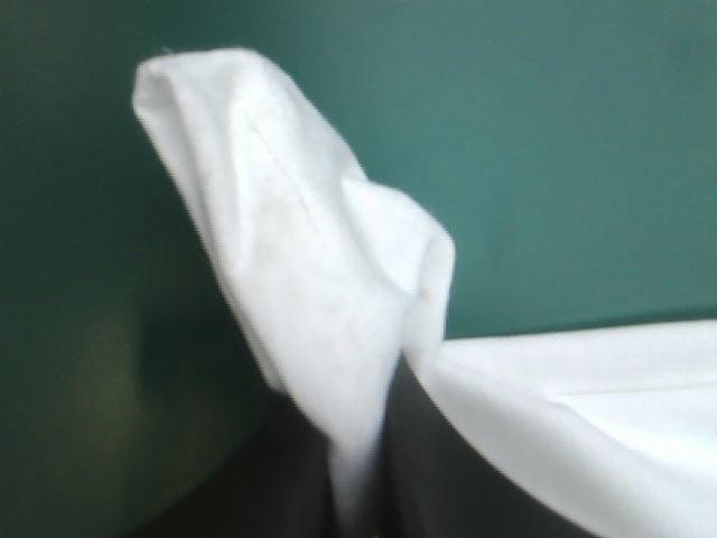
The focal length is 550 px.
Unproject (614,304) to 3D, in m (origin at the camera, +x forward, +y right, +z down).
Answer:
(0.128, 0.060, 0.014)

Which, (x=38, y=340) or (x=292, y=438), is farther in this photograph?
(x=38, y=340)

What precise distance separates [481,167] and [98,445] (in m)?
0.11

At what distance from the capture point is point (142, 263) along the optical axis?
12.5cm

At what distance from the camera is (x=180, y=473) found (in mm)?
129

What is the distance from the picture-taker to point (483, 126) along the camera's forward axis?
123mm

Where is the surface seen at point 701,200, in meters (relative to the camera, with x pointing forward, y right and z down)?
(0.125, 0.078, -0.009)

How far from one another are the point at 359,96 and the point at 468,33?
0.03 metres

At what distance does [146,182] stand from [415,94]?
6.2cm

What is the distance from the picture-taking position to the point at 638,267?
127 mm

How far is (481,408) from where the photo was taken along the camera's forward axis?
12.8cm

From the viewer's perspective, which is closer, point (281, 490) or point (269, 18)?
point (281, 490)

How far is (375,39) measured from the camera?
120 mm

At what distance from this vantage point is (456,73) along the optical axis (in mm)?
121

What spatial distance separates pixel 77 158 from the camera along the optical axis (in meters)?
0.12

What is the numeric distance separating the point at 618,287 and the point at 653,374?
0.072 feet

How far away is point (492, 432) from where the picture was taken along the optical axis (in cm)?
12.9

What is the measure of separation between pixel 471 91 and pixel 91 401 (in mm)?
110

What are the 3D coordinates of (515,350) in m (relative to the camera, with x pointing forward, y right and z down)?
(0.128, 0.037, 0.025)

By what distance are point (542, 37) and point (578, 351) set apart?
2.78 inches

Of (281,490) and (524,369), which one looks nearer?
(281,490)
